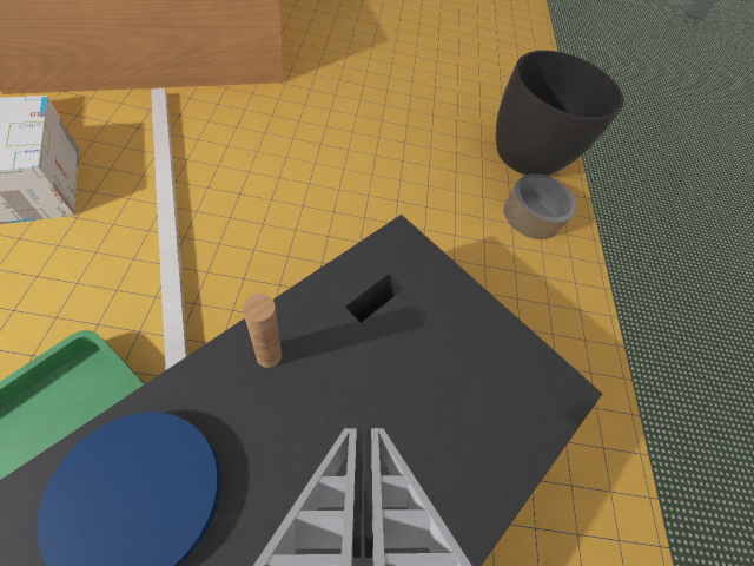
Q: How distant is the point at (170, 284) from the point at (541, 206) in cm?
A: 25.6
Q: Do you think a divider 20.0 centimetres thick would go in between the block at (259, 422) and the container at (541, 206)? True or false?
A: False
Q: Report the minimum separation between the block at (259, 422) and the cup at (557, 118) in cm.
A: 13.8
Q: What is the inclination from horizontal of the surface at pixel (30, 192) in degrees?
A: 90
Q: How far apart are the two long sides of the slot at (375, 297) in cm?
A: 1.0
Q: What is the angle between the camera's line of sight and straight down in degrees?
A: 32
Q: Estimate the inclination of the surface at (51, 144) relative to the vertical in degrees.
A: 0
